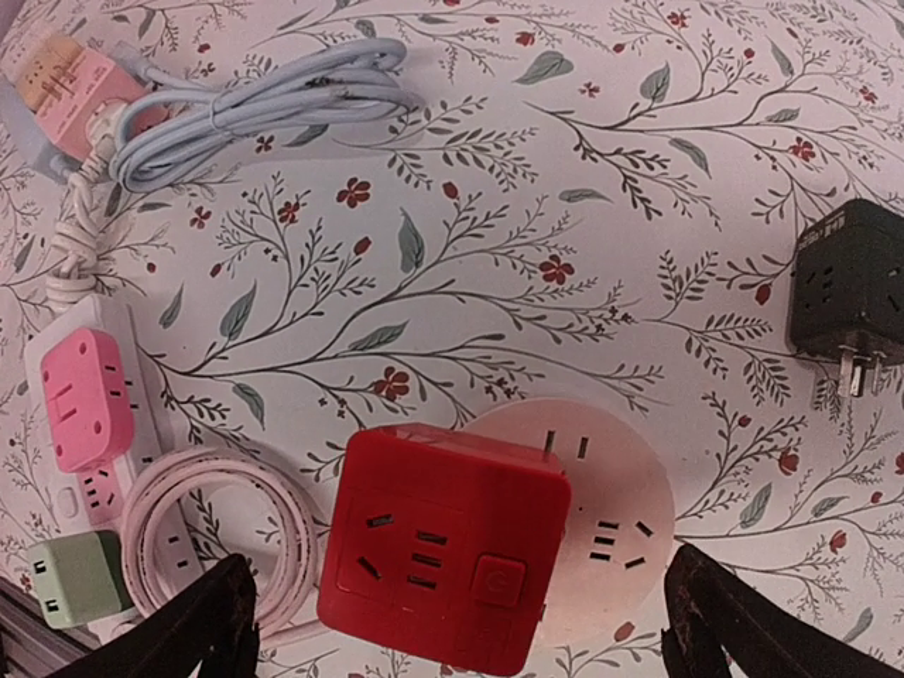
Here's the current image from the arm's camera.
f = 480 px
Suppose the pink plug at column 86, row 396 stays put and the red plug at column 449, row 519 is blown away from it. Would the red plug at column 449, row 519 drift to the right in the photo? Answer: yes
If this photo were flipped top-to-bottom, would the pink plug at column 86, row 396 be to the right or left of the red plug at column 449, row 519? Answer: left
